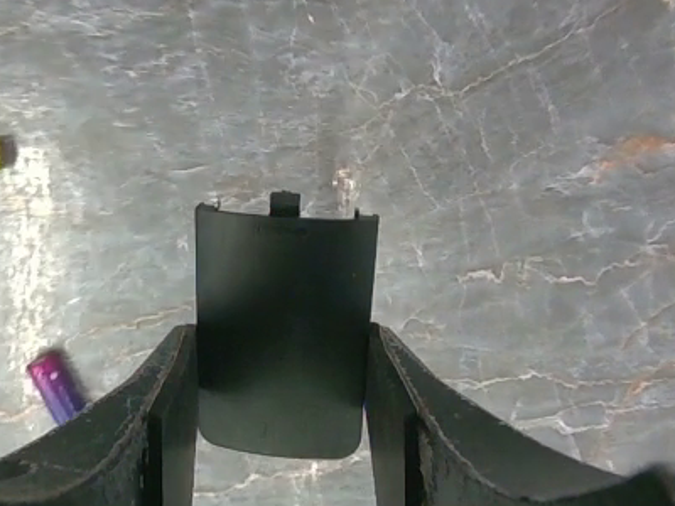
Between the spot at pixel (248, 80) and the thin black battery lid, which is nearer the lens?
Checking the thin black battery lid against the spot at pixel (248, 80), the one with less depth is the thin black battery lid.
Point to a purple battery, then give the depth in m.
(56, 387), 0.221 m
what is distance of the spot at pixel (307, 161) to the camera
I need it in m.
The z-distance from the camera to the spot at pixel (307, 161) is 0.221 m.
